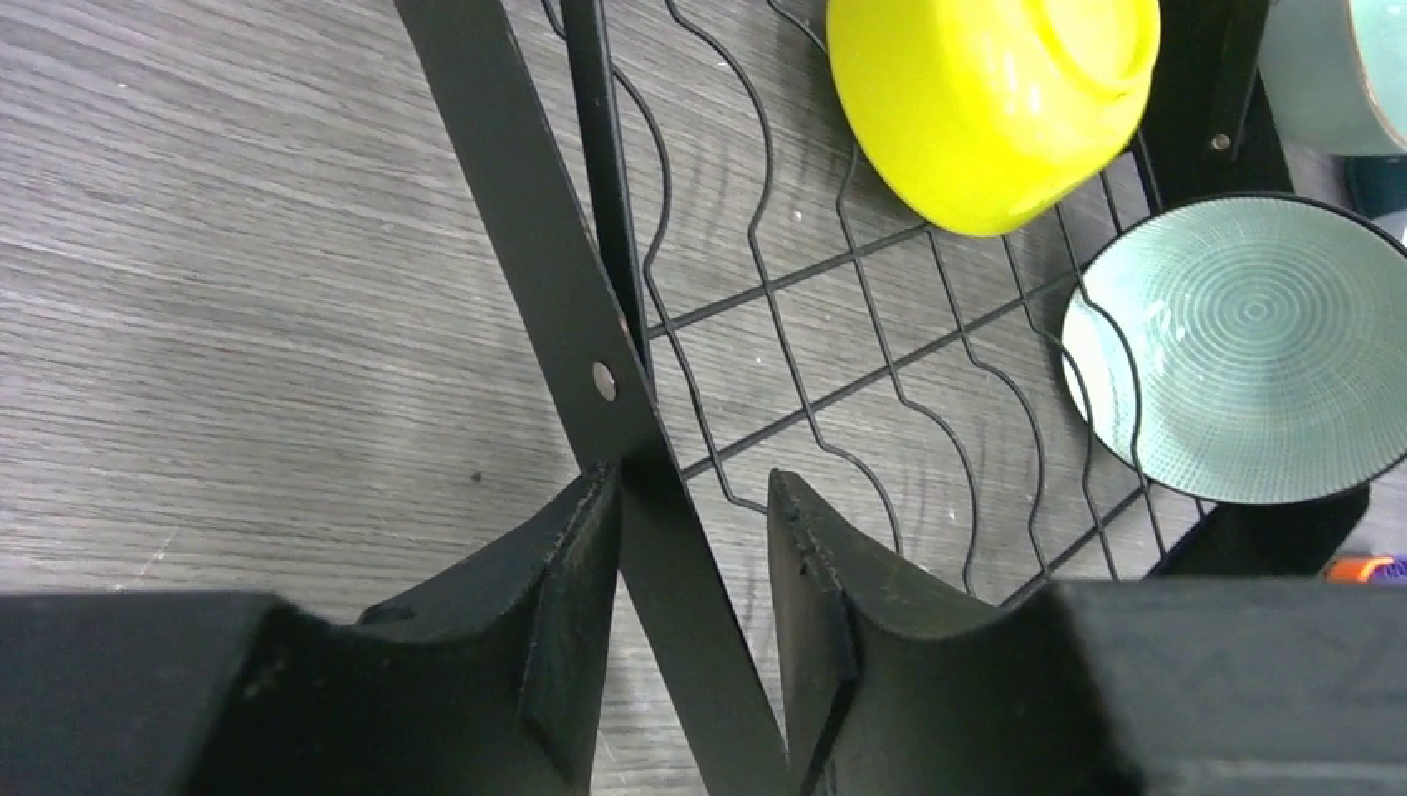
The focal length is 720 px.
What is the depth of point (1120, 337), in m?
0.283
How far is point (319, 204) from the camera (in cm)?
17.0
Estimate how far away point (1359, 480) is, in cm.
23.1
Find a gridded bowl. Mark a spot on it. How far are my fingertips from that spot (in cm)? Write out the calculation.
Where the fingertips would meet: at (691, 488), depth ≈ 14.9 cm
Gridded bowl: at (1248, 289), depth ≈ 25.8 cm
Forward = object depth - fingertip depth = 25.8 - 14.9 = 10.9 cm
Right of the fingertips ≈ 20.1 cm
Down from the fingertips ≈ -5.9 cm
Total distance = sqrt(forward^2 + right^2 + down^2) = sqrt(10.9^2 + 20.1^2 + (-5.9)^2) = 23.6 cm
